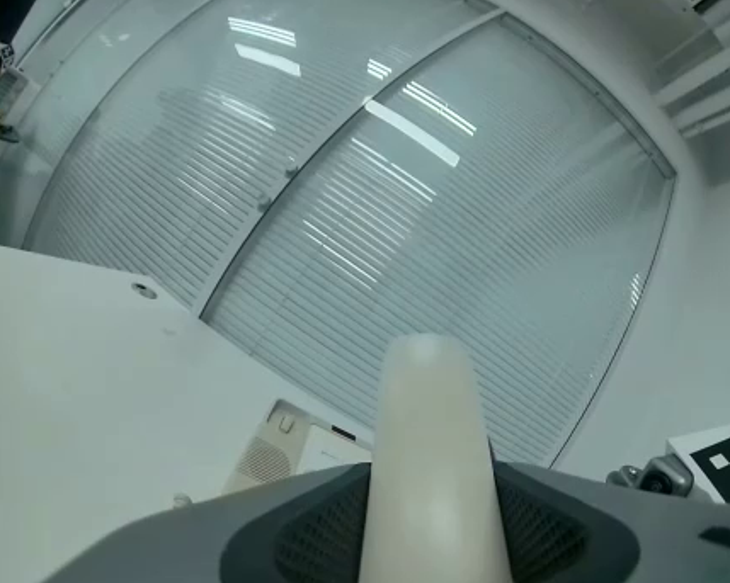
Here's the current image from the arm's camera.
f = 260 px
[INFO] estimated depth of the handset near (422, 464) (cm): 7.6
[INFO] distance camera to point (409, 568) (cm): 4.9
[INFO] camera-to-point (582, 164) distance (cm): 64.7
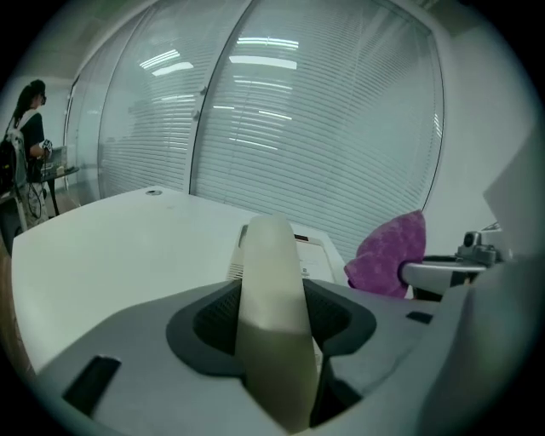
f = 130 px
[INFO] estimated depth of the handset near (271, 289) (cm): 8.3
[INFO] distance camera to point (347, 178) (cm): 43.6
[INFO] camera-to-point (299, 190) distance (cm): 47.5
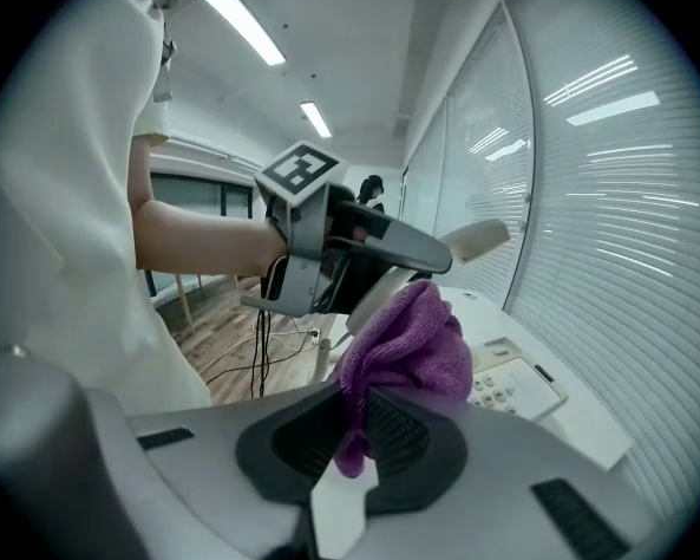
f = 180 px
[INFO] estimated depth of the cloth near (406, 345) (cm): 8.7
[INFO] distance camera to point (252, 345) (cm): 143.5
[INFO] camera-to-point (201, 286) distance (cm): 240.7
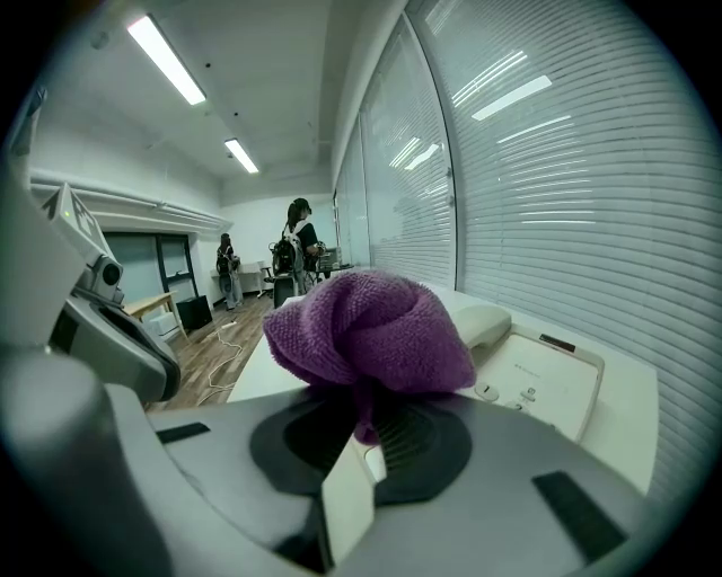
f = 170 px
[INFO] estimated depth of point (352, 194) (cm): 201.9
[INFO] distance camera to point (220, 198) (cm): 328.7
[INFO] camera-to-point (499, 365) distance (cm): 11.9
